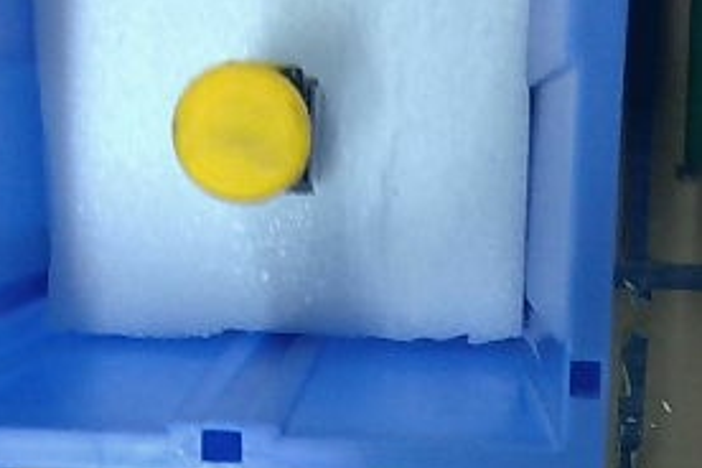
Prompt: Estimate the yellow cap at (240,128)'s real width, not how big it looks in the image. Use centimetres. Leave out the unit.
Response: 3.8

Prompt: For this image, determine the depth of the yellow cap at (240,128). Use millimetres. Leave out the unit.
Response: 327

